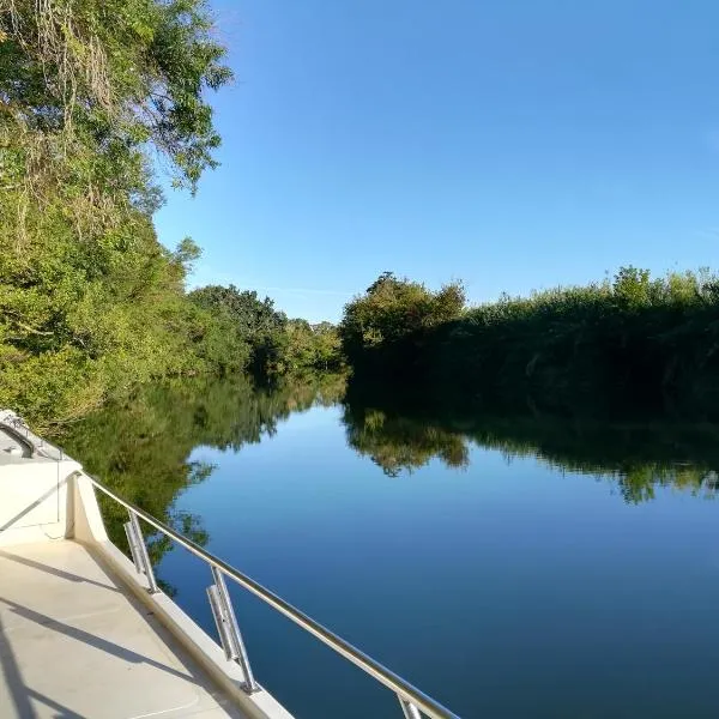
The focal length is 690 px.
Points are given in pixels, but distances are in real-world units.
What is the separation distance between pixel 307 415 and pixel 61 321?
16162 millimetres

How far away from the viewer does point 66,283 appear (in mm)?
13461

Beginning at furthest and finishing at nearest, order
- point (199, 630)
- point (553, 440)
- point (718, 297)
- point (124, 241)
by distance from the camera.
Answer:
point (718, 297), point (553, 440), point (124, 241), point (199, 630)

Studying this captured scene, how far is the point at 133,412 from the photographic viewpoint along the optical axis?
27.2m

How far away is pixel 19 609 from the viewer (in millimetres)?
3848

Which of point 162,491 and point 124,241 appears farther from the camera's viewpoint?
point 162,491

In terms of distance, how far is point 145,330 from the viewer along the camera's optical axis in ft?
84.2

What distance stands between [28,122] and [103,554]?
13.6 feet

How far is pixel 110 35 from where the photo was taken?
571cm

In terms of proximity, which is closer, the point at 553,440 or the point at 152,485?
the point at 152,485

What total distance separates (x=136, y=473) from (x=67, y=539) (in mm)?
9859

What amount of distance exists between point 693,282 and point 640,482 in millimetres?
20553

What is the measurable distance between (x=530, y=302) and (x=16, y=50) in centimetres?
3473

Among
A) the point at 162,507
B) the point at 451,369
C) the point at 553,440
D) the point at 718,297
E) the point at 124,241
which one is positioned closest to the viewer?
the point at 124,241

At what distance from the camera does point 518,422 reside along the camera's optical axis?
23203 millimetres

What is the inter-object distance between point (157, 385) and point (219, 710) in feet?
146

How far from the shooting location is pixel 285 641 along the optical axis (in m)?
6.05

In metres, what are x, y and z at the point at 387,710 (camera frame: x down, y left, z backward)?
(2.44, -0.20, -4.79)

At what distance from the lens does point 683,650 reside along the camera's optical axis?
5.54 m

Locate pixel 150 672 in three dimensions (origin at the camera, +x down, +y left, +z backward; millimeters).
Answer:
(1393, 930, -3064)

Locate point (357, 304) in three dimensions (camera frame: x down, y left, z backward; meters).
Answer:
(-3.95, 0.13, -49.97)

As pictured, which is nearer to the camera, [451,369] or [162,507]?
[162,507]

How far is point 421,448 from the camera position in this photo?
59.3 feet
